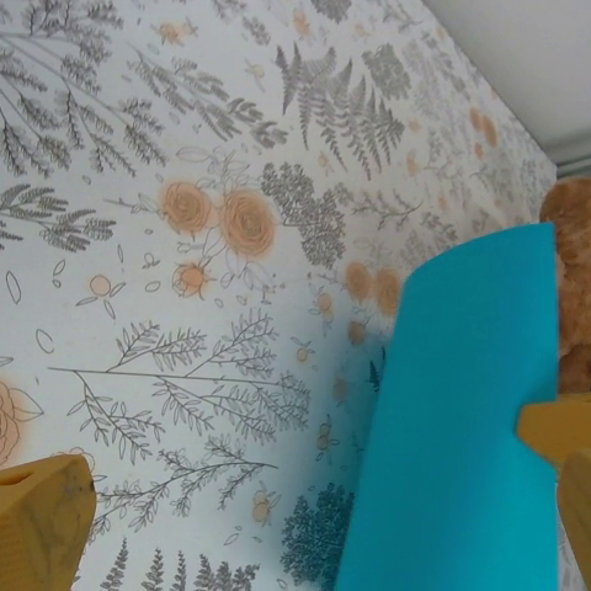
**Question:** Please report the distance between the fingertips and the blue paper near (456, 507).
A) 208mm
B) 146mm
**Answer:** B

